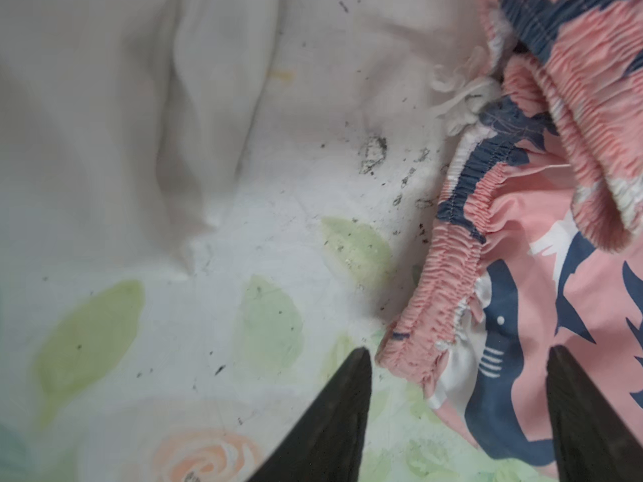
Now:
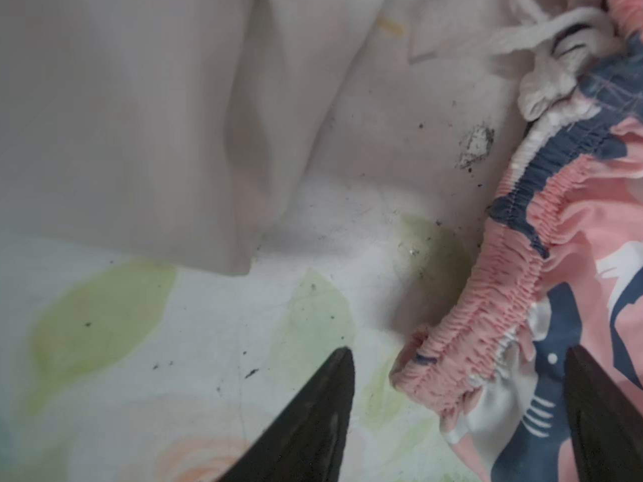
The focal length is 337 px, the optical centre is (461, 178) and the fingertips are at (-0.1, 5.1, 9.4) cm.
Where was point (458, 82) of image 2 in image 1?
[347, 107]
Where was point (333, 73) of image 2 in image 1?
[241, 118]
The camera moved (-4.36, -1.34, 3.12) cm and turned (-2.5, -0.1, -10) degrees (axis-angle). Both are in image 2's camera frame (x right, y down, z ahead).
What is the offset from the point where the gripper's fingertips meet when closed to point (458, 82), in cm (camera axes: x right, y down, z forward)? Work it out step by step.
Same point in image 1: (347, 107)
Lens distortion: small
With the camera's turn undone = (347, 107) rotated by (2.5, 0.1, 10) degrees = (362, 73)
Shift in x = 362 - 458 = -96 px
Pixels from centre = 362 - 461 = -99 px
Depth = (focal length × move right - pixels from centre × move ahead) / shift = (337 × (-4.36) - (-99) × 3.12) / (-96) = (-1469.32 - (-308.88)) / (-96) = -1160.44 / (-96) = 12.1 cm
Right of the camera ≈ -0.1 cm
Down from the camera ≈ -3.2 cm
Offset = (right, down, depth) - fingertips = (-0.1, -3.2, 12.1) - (-0.1, 5.1, 9.4) = (0.0, -8.3, 2.7) cm
Between the fingers? no
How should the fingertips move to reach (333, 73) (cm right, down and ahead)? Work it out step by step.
Same point in image 1: (241, 118)
Lens distortion: small
With the camera's turn undone = (241, 118) rotated by (2.5, 0.1, 10) degrees = (255, 65)
Shift in x = 255 - 333 = -78 px
Pixels from centre = 255 - 461 = -206 px
Depth = (focal length × move right - pixels from centre × move ahead) / shift = (337 × (-4.36) - (-206) × 3.12) / (-78) = (-1469.32 - (-642.72)) / (-78) = -826.6 / (-78) = 10.6 cm
Right of the camera ≈ -4.0 cm
Down from the camera ≈ -3.1 cm
Offset = (right, down, depth) - fingertips = (-4.0, -3.1, 10.6) - (-0.1, 5.1, 9.4) = (-3.9, -8.2, 1.2) cm
Between the fingers? no
